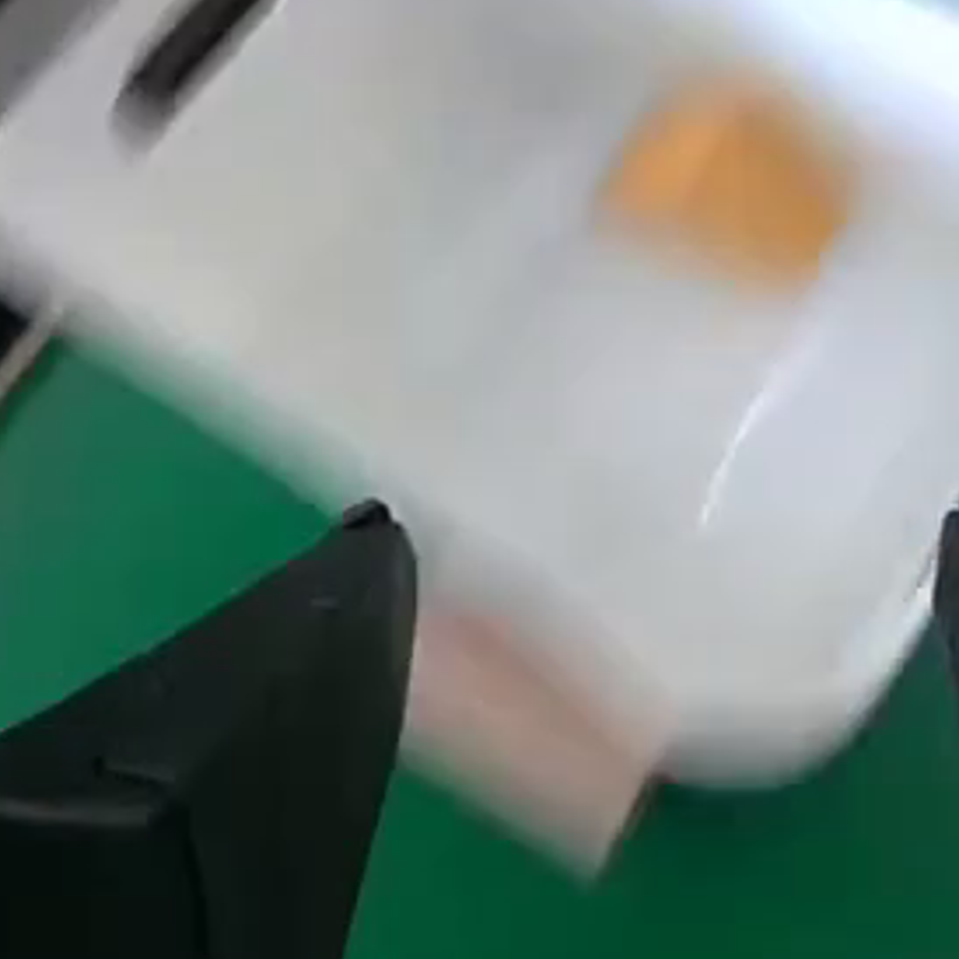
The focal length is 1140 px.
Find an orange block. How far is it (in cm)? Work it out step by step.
Location: (726, 176)
Edges: (638, 126), (839, 233)
Apparent size = √((839 - 638)² + (233 - 126)²) = 228 px
Physical size ≈ 5.2 cm
Distance from the camera = focal length · physical size / apparent size = 1140 · 5.2 / 228 = 26.0 cm
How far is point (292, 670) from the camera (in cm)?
7.3
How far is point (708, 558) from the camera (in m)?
0.229
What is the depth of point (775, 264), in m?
0.251
